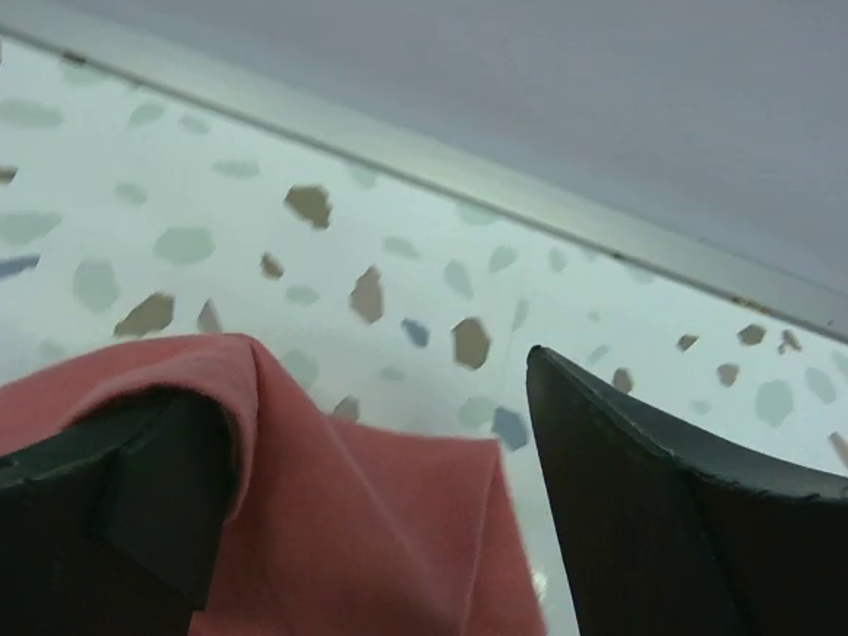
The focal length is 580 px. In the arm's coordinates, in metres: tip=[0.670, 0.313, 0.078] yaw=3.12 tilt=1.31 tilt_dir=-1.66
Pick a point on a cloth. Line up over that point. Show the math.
Cloth: pixel (361, 530)
Spot straight below the gripper: (357, 405)
Gap right in the picture ≈ 0.001 m
Gap up in the picture ≈ -0.039 m
Picture right, in the arm's axes = (cos(yaw), sin(yaw)) = (cos(3.12), sin(3.12)) = (-1.000, 0.022)
Picture up, in the arm's axes = (-sin(yaw), cos(yaw)) = (-0.022, -1.000)
Move = gap right × picture right + gap up × picture up = 0.001 × (-1.000, 0.022) + (-0.039) × (-0.022, -1.000) = (0.000, 0.039) m
New position = tip + move = (0.670, 0.313) + (0.000, 0.039) = (0.670, 0.352) m
Length of the move = √(0.000² + 0.039²) = 0.039 m
Lined up before moving (within 0.02 m)? 0.039 ≥ 0.02, so no
